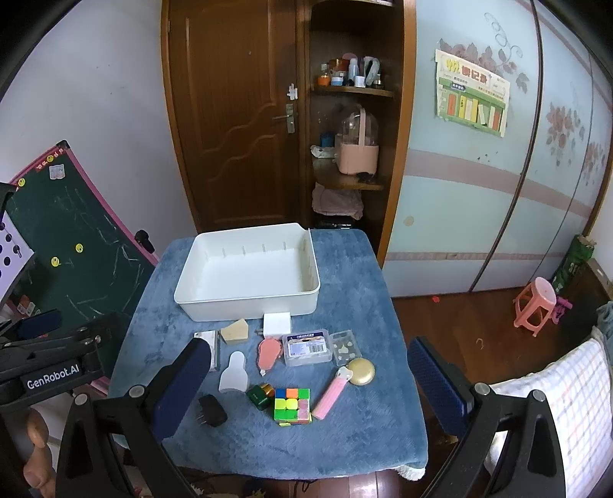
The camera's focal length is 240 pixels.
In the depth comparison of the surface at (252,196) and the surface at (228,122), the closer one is the surface at (228,122).
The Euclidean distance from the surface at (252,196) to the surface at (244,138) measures 414 mm.
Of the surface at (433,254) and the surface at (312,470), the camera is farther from the surface at (433,254).
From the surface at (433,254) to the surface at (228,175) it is 1332 mm.
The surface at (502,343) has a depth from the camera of 1054 mm.
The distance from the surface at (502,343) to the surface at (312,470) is 1424 mm.
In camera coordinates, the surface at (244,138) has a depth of 1253 mm.
